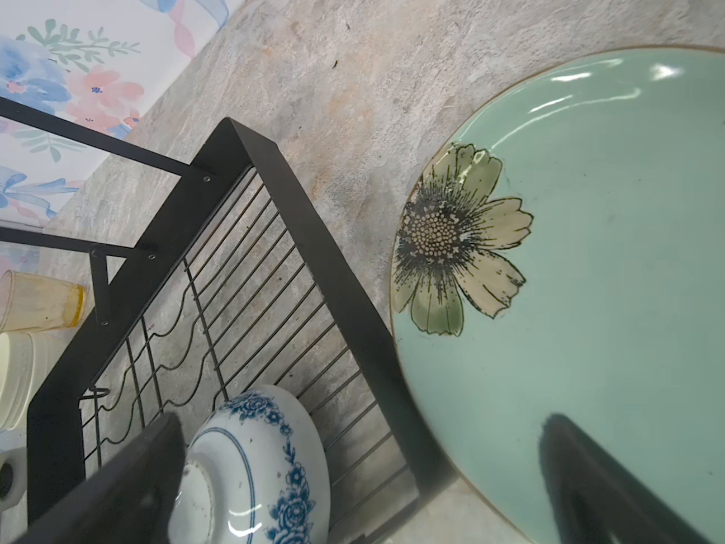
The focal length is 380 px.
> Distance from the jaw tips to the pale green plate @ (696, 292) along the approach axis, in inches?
About 2.5 inches.
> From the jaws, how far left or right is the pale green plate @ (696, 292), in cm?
About 14.0 centimetres right.
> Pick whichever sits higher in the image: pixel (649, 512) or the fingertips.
In the image, the fingertips appear higher than pixel (649, 512).
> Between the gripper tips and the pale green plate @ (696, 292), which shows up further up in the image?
The pale green plate @ (696, 292) is further up in the image.
